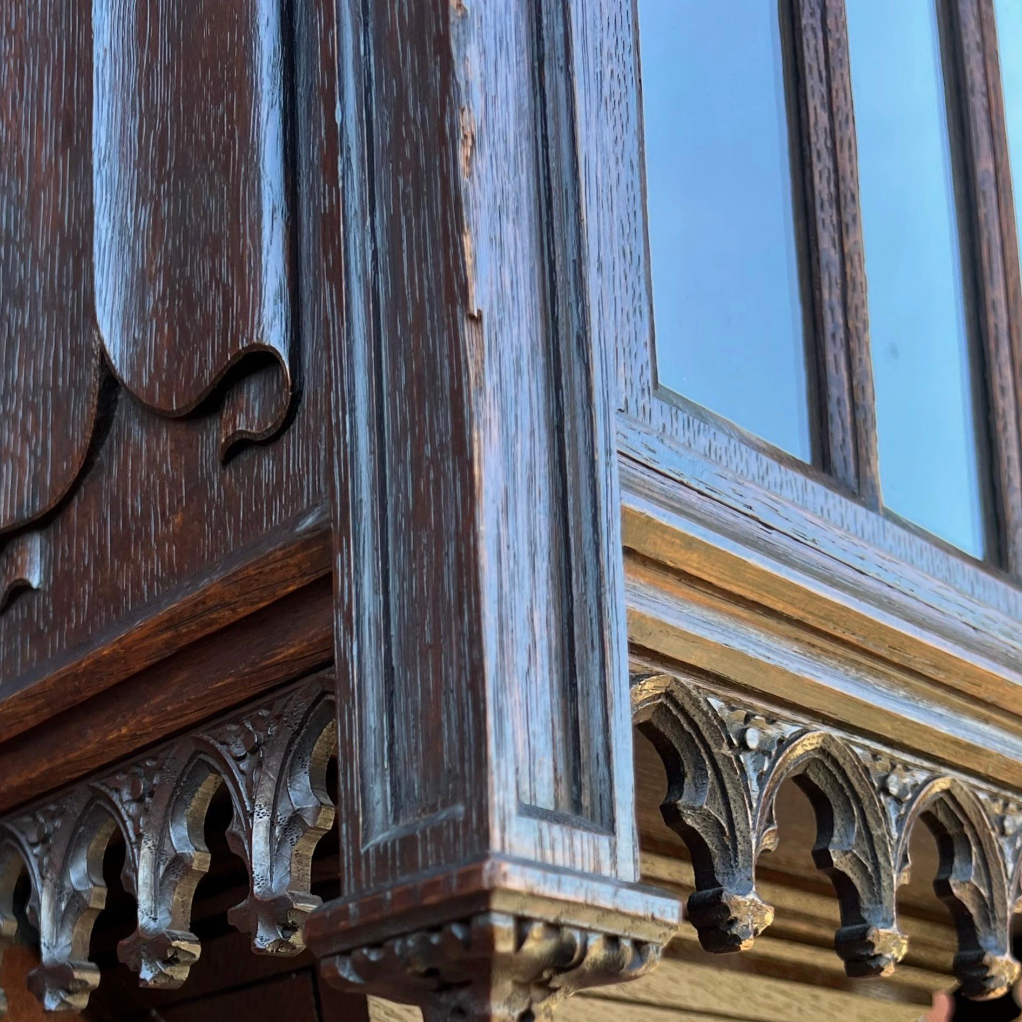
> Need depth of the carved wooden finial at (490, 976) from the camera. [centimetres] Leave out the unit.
48.3
